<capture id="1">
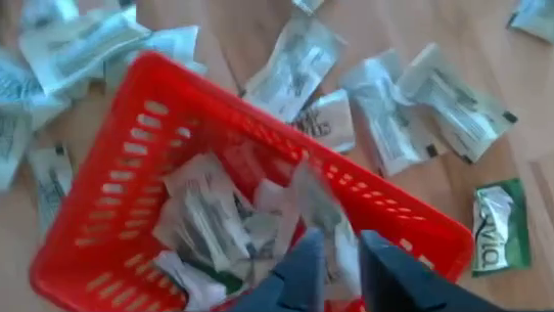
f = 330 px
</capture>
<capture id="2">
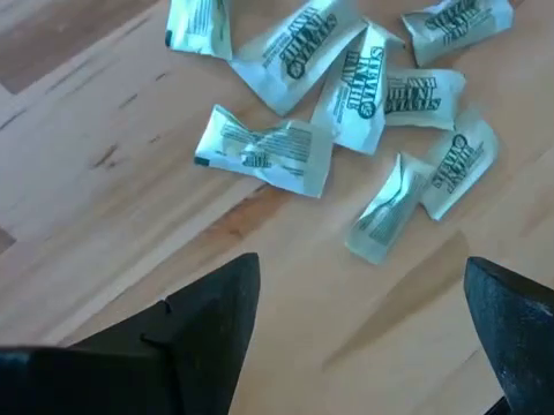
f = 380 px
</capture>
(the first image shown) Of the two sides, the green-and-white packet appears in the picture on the right.
